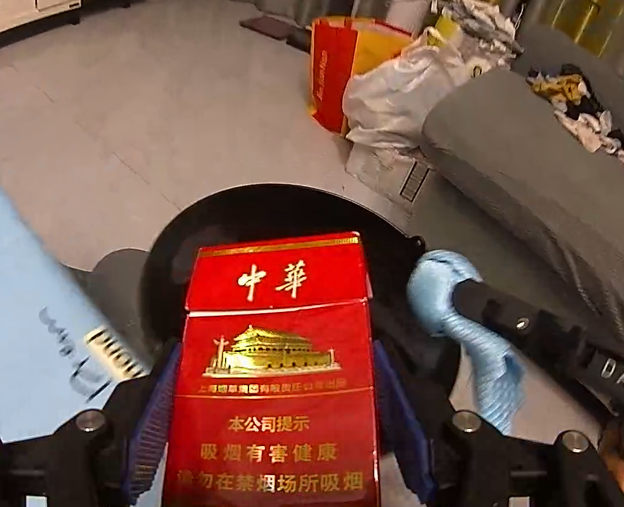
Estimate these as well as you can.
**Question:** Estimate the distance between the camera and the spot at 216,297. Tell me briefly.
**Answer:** Around 11.8 cm.

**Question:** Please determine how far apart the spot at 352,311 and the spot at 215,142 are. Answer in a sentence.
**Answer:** The distance is about 97.7 cm.

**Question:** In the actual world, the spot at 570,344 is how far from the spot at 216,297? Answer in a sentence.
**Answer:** They're about 11.9 cm apart.

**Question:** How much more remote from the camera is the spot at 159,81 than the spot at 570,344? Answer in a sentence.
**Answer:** The spot at 159,81 sits 103.3 cm further back.

